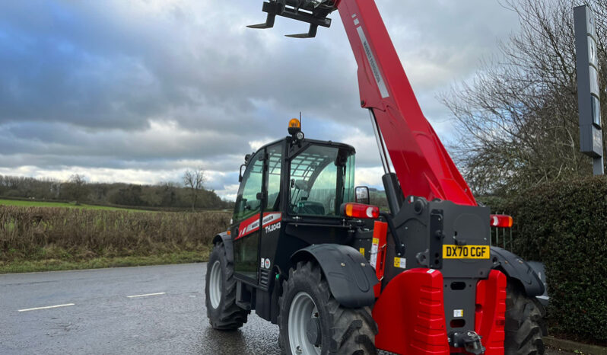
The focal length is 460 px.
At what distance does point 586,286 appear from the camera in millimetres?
5539

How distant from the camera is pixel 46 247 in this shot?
51.4 feet

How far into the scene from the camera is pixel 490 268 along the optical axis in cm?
380

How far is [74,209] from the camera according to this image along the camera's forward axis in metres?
17.1

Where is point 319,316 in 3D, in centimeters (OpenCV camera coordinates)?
(14, 117, 390)

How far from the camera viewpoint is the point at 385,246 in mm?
3959

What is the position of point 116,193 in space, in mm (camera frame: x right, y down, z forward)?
(-12167, 1016, 30266)

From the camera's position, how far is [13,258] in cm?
1488

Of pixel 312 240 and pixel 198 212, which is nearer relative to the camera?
pixel 312 240

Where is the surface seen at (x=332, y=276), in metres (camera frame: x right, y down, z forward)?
(0.24, 0.81, 3.79)

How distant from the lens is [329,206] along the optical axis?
5.57 metres

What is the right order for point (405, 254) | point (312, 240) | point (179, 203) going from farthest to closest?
point (179, 203)
point (312, 240)
point (405, 254)

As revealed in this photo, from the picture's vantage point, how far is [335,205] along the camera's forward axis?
5.61 metres

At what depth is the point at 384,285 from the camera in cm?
395

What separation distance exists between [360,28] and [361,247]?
2.33 meters

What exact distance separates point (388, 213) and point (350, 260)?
1.67 ft

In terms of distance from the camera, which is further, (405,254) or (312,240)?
(312,240)

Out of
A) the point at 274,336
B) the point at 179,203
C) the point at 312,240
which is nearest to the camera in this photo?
the point at 312,240

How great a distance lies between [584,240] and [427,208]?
10.2 feet

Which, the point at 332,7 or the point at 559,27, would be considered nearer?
the point at 332,7

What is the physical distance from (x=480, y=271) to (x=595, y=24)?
27.1 feet

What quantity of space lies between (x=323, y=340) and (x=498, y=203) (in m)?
4.93

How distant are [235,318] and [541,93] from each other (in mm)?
8963
